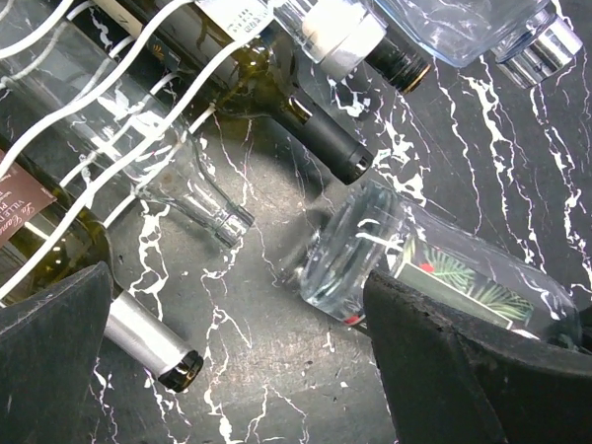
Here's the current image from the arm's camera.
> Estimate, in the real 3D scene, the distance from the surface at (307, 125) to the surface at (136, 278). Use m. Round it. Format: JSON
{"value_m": 0.16}
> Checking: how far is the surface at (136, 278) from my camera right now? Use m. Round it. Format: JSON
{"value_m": 0.30}
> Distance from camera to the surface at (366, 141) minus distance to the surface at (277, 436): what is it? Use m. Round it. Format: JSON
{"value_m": 0.05}
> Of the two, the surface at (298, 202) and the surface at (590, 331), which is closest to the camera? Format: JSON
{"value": "surface at (590, 331)"}
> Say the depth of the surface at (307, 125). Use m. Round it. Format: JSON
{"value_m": 0.30}
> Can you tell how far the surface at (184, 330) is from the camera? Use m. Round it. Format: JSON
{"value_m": 0.30}
